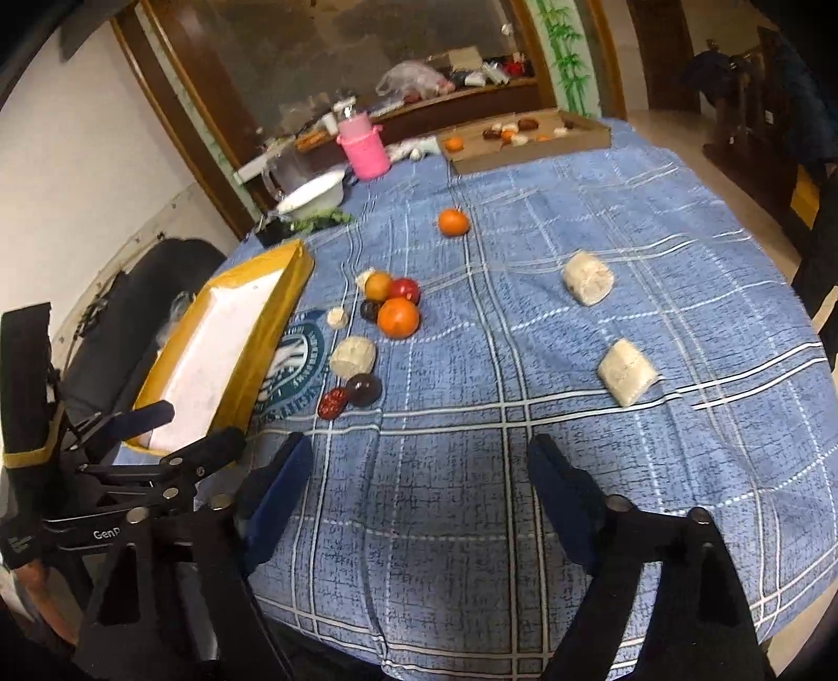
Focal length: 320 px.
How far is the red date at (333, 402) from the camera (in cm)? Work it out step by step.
Physical span ≈ 3.0 cm
Edges: (319, 417), (346, 390)
Apparent span = √((346 - 319)² + (417 - 390)²) = 38 px
Depth = focal length · physical span / apparent span = 320 · 3.0 / 38 = 25.3 cm
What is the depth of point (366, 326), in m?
0.304
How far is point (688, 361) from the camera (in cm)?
16.3
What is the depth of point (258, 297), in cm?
43.2
